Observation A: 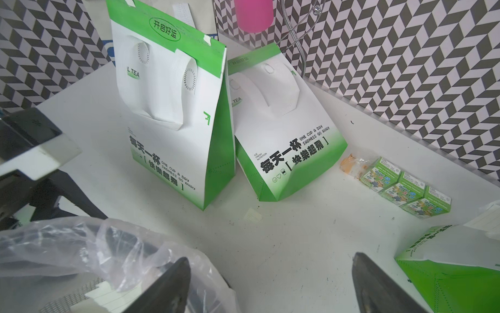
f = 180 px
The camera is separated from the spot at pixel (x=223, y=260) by 0.352m.
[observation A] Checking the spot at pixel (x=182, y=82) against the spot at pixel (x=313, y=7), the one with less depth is the spot at pixel (x=182, y=82).
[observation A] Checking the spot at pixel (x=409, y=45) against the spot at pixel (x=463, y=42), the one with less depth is the spot at pixel (x=463, y=42).
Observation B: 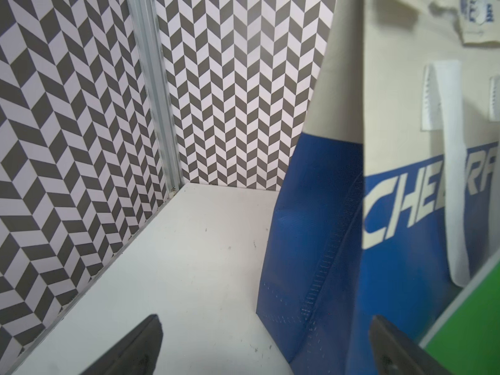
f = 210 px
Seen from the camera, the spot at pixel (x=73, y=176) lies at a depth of 0.315m.
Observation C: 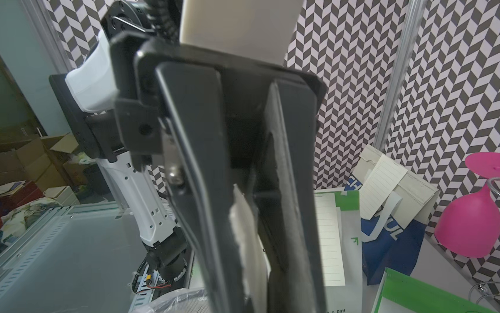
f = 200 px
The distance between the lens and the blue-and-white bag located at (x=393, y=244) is 0.393m.
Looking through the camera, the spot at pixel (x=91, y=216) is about 0.726m away.
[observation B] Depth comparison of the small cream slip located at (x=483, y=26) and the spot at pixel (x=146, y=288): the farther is the spot at pixel (x=146, y=288).
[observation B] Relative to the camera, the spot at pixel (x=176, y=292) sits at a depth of 0.267m.
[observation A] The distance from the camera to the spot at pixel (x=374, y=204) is 0.393m.
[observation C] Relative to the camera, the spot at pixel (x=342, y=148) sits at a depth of 0.778m.
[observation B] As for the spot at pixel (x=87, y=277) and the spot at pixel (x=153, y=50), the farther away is the spot at pixel (x=153, y=50).
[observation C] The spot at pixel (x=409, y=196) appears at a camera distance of 0.376m.
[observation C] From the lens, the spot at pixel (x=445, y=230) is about 0.372m away.
